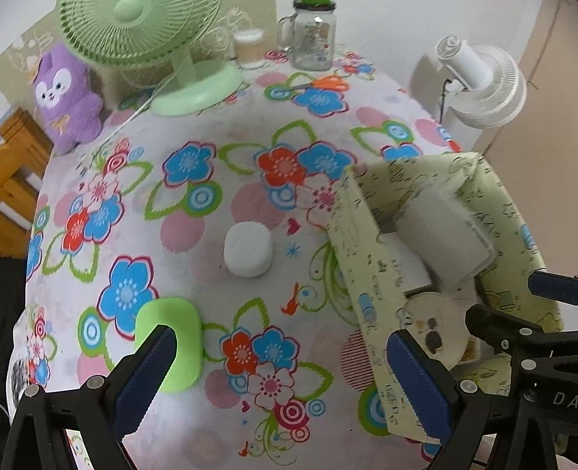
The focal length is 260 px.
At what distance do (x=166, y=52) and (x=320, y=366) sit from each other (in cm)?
41.1

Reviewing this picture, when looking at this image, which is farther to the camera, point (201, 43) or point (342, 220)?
point (201, 43)

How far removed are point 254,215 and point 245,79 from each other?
0.299m

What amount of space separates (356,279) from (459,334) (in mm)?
108

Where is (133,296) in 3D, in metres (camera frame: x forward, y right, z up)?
(0.236, -0.165, -0.063)

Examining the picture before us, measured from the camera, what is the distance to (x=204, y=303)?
234 mm

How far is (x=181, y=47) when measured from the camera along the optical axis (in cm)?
26.1

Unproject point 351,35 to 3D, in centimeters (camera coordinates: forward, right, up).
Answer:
(49.4, 15.7, 49.7)

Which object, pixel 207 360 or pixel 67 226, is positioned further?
pixel 67 226

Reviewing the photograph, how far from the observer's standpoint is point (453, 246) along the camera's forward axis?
7.11 inches

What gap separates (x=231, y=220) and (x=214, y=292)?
3.09 inches

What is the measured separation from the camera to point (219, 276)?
245 millimetres

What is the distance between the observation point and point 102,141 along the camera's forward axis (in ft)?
1.182

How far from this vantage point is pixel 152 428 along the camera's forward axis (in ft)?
0.570

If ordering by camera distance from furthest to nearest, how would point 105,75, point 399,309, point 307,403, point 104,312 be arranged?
point 105,75 > point 104,312 > point 307,403 > point 399,309

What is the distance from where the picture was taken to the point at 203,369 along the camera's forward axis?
0.672ft

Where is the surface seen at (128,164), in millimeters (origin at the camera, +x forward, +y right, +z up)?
(325, -236, 110)

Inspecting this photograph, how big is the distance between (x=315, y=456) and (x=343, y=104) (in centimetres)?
44.8

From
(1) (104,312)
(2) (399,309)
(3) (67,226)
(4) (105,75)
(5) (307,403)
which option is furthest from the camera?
(4) (105,75)

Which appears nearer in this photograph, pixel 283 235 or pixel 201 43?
pixel 283 235

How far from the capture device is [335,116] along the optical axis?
0.350 meters

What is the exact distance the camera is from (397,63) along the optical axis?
0.600m

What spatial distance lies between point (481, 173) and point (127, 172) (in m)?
0.433
